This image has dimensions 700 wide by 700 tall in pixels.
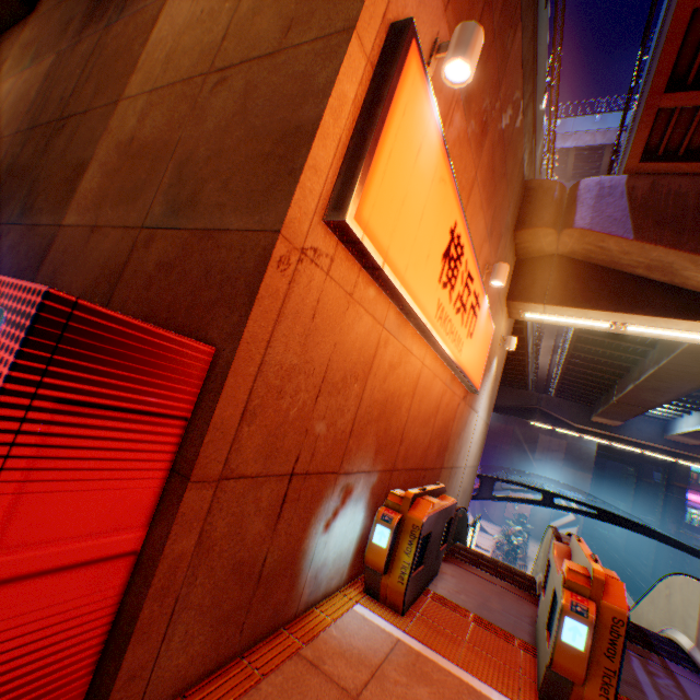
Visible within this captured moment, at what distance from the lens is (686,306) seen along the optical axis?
830 cm

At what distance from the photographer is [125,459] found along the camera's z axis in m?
1.72

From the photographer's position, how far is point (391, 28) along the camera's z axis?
2621 mm

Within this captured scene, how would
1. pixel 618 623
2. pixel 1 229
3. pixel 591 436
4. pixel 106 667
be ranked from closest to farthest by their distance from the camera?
pixel 106 667, pixel 618 623, pixel 1 229, pixel 591 436

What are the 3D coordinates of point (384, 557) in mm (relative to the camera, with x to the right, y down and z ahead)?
(362, 2178, 3678)

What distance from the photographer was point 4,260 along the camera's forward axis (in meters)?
4.03

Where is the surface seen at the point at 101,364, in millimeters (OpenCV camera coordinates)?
(-1103, 65, 1552)

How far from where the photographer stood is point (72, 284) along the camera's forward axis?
10.2 ft

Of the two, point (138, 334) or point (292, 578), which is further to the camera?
point (292, 578)

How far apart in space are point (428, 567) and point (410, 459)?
137cm

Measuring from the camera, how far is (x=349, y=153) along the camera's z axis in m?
2.45

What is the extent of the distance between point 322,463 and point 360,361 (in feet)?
3.17

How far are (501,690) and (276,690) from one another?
6.71 feet

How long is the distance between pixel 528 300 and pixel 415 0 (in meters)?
8.48

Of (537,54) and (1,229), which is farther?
(537,54)

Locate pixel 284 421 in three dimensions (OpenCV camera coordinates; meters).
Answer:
(-0.46, 0.51, 2.47)

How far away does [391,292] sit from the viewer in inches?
131

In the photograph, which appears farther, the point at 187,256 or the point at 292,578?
the point at 292,578

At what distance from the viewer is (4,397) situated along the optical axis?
130cm

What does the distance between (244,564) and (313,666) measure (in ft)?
3.47

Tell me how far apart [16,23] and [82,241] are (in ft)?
29.2

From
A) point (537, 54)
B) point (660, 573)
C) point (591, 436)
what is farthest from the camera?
point (660, 573)

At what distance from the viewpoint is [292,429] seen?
8.43 feet
